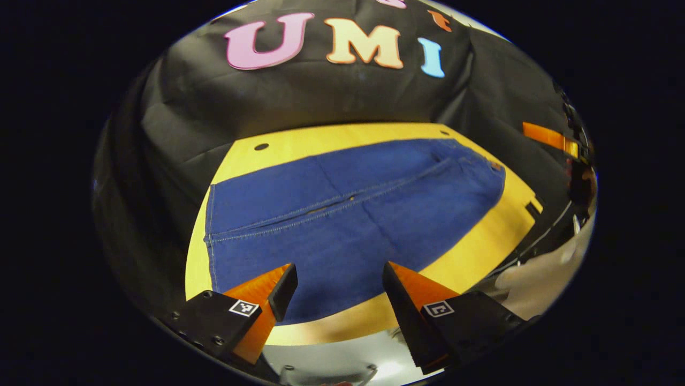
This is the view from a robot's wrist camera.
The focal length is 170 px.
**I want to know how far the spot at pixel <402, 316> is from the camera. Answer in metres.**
0.076

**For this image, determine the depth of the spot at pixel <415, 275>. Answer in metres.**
0.106

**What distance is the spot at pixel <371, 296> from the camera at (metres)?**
0.191

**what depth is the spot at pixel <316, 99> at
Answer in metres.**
0.522

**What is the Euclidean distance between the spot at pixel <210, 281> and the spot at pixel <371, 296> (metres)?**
0.252

